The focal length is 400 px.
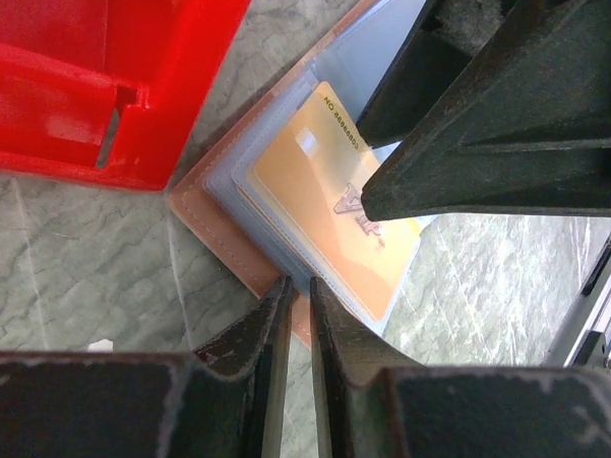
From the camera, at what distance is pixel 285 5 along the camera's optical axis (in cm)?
15.6

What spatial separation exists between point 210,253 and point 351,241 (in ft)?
0.177

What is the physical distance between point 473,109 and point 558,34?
2.3 centimetres

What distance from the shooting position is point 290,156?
0.139 m

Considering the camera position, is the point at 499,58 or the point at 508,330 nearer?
the point at 499,58

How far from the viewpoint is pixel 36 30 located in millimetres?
105

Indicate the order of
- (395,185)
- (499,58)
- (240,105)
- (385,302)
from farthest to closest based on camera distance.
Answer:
(385,302), (240,105), (395,185), (499,58)

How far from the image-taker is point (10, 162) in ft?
0.254

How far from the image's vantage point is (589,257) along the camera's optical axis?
0.377m

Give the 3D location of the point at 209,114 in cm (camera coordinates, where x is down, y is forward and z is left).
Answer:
(-4.0, 13.7, 3.3)

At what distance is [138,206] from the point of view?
124 mm

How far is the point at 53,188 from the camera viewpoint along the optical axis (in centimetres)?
11.0

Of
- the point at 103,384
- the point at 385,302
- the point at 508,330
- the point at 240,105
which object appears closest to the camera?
the point at 103,384

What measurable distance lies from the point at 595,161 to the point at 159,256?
0.133 metres

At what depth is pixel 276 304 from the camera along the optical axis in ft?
0.383

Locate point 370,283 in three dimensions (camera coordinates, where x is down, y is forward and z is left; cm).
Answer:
(2.2, 16.3, -2.7)

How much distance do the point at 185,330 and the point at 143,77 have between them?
0.085 metres

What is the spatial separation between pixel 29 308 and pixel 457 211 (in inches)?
5.03

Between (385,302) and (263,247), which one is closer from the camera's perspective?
(263,247)

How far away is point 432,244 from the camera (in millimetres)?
219

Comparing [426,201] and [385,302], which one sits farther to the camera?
[385,302]

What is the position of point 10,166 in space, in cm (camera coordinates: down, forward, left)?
(-1.3, 7.8, 5.9)

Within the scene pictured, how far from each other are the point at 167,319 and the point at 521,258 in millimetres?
255
